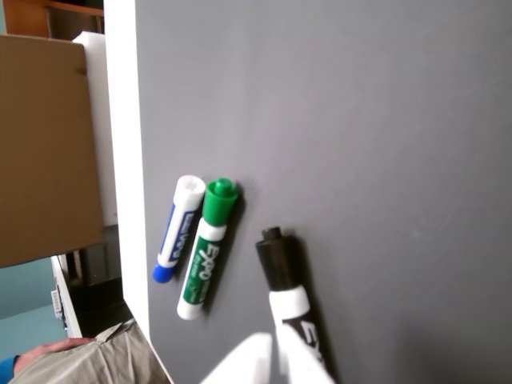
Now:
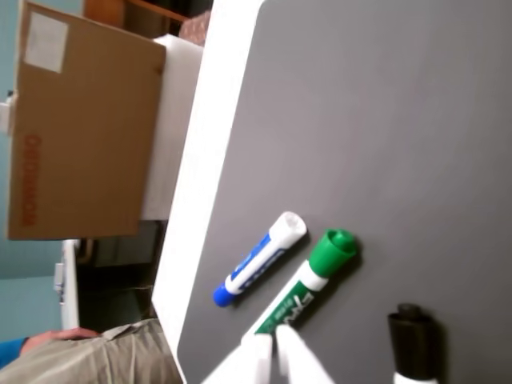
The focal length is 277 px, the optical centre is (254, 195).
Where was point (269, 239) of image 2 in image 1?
[174, 206]
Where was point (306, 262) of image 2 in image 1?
[202, 217]
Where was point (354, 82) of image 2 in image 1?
[205, 31]
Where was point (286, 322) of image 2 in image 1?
[203, 277]
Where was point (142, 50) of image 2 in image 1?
[61, 53]
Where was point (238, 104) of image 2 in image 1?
[136, 83]
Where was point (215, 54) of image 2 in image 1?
[111, 38]
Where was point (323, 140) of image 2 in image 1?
[197, 96]
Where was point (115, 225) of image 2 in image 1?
[79, 237]
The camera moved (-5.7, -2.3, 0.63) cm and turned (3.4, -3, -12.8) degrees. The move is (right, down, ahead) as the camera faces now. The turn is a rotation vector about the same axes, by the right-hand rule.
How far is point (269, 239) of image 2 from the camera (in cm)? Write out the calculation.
Same point in image 1: (174, 206)
Lens distortion: small
Corrected for the turn = (174, 206) rotated by (-3.4, 3, 12.8) degrees = (187, 206)
Disparity in x = 187 - 269 = -82 px
Pixels from centre = 187 - 254 = -67 px
Depth = (focal length · move right - pixels from centre · move ahead) / disparity = (277 · (-5.7) - (-67) · 0.63) / (-82) = (-1578.9 - (-42.21)) / (-82) = -1536.69 / (-82) = 18.7 cm
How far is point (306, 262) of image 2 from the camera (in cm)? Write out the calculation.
Same point in image 1: (202, 217)
Lens distortion: small
Corrected for the turn = (202, 217) rotated by (-3.4, 3, 12.8) degrees = (211, 223)
Disparity in x = 211 - 306 = -95 px
Pixels from centre = 211 - 254 = -43 px
Depth = (focal length · move right - pixels from centre · move ahead) / disparity = (277 · (-5.7) - (-43) · 0.63) / (-95) = (-1578.9 - (-27.09)) / (-95) = -1551.81 / (-95) = 16.3 cm
